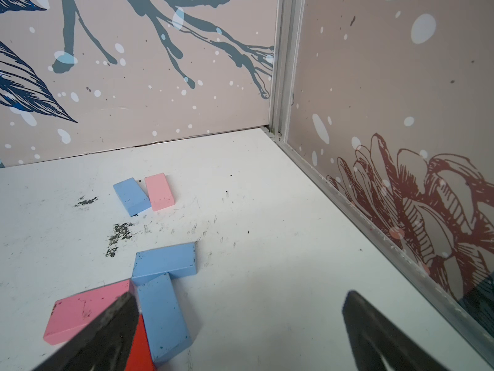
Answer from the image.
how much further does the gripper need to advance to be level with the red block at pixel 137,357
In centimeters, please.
About 2.0cm
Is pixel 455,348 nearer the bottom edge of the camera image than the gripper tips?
Yes
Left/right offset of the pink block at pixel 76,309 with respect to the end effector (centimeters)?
14.0cm to the left
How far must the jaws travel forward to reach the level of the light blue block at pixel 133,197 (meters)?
About 0.180m
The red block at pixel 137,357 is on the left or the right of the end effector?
Left
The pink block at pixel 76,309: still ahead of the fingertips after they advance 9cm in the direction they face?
No
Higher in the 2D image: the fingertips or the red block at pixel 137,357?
The fingertips
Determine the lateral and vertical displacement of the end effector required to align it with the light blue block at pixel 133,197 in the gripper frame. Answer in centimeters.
14.6cm to the left; 5.4cm down
